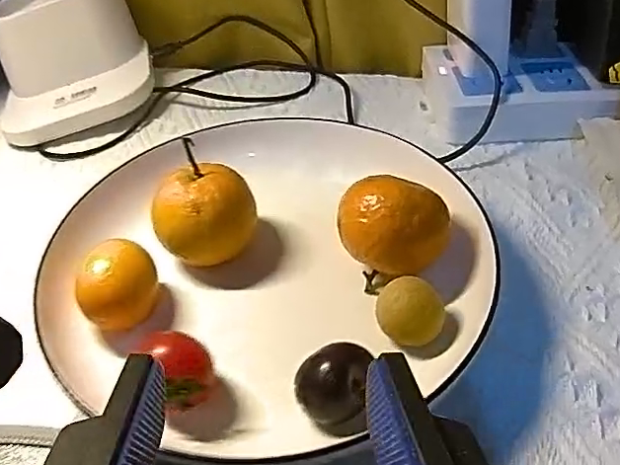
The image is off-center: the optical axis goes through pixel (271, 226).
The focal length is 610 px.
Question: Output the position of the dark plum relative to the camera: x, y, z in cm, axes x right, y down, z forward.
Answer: (2.2, 5.0, 18.2)

